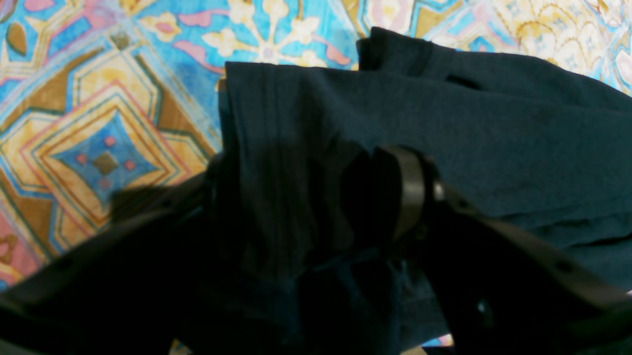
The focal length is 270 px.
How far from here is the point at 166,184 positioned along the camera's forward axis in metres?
0.12

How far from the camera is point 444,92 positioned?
0.443 ft

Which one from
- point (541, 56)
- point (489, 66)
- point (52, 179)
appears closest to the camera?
point (52, 179)

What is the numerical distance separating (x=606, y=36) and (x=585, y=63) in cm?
3.1

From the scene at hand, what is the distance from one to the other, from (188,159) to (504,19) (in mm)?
205

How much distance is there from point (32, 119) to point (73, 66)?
2.8cm

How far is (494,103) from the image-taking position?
0.465 ft

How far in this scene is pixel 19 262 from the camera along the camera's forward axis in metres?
0.11

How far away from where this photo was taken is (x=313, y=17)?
0.450 ft

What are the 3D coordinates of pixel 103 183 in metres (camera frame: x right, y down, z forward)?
(-0.096, 0.001, 0.118)

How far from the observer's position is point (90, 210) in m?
0.12

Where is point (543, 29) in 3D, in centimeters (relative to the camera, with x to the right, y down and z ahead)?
(14.8, -10.1, 17.5)

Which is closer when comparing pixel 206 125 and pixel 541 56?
pixel 206 125

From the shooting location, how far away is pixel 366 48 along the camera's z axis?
0.468 feet

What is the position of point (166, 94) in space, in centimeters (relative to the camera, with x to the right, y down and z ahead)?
(-7.1, -4.0, 12.2)

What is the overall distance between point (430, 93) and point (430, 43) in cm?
2.6

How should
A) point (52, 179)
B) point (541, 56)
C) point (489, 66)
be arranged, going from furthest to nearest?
point (541, 56) > point (489, 66) > point (52, 179)

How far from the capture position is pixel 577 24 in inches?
7.19

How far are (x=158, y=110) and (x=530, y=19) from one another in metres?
0.23

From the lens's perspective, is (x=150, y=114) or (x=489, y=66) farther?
(x=489, y=66)

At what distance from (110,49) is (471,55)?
0.18m

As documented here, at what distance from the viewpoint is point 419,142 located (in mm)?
133
